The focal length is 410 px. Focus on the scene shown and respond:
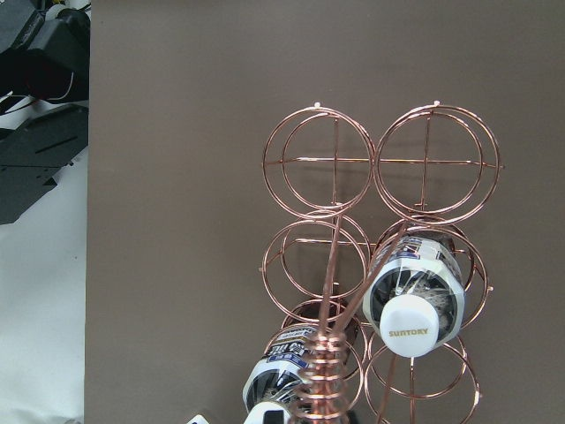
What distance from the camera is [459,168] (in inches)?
16.58

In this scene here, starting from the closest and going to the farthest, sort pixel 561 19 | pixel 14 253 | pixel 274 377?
1. pixel 274 377
2. pixel 561 19
3. pixel 14 253

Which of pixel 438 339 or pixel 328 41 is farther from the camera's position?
pixel 328 41

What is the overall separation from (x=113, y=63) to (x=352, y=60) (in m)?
0.271

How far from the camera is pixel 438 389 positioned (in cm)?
44.4

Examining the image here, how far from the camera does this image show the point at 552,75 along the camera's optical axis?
1.311 ft

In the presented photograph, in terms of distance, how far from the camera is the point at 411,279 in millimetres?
269

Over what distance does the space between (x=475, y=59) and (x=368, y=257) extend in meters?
0.227

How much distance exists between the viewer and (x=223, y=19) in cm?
44.7

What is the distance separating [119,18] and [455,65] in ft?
1.214

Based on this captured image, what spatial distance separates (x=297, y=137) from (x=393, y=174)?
110 millimetres

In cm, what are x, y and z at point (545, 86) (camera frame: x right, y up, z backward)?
(25.8, 12.6, -40.1)

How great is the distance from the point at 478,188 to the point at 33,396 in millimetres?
718

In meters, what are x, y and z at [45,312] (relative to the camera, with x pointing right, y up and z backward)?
(-0.369, -0.152, -0.636)

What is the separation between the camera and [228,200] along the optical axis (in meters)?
0.464

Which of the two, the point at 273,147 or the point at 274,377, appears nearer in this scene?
the point at 274,377

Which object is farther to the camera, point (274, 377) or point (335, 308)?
point (335, 308)

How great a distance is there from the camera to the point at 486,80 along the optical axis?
1.345 feet

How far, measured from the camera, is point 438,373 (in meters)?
0.442

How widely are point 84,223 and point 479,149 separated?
21.05 inches

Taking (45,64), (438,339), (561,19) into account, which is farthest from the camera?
(45,64)

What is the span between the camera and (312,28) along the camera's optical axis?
1.421 ft

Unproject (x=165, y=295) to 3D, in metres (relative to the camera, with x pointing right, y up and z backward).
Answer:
(-0.139, -0.096, -0.486)
